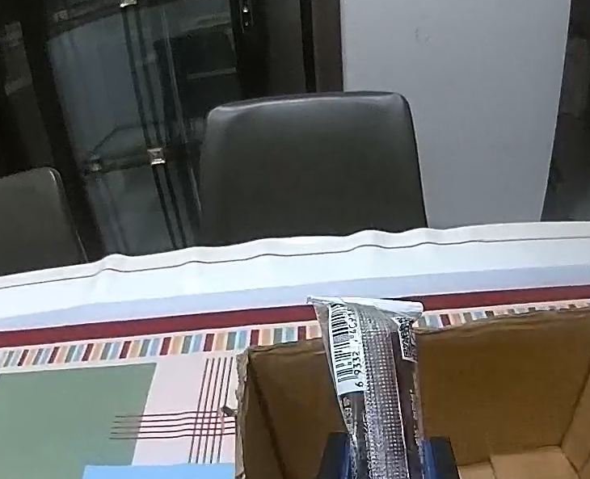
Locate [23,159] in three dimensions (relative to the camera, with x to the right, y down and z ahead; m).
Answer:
(-0.970, -0.315, 1.567)

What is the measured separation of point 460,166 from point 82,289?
106.6cm

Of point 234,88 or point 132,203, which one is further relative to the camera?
point 132,203

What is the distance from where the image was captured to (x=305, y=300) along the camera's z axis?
1.770 ft

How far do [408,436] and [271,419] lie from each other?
21.0 cm

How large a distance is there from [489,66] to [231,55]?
0.695 m

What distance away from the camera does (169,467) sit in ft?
1.234

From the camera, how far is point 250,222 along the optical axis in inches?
34.51

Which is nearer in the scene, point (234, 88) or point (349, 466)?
point (349, 466)

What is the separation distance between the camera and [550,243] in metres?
0.580

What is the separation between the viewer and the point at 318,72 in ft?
4.050

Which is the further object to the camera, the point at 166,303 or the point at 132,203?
the point at 132,203

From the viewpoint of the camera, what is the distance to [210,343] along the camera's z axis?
0.500 metres

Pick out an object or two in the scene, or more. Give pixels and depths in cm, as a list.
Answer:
- long dark snack bar (381, 412): 10.8 cm
- tabletop (473, 247): 58.8 cm
- open cardboard box (562, 430): 31.7 cm
- patchwork tablecloth (69, 421): 43.2 cm

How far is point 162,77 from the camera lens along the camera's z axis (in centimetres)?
137.9

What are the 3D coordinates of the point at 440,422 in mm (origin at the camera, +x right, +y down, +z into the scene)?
(96, 122, 307)

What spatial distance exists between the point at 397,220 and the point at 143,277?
17.20 inches

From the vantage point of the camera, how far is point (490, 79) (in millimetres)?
1195
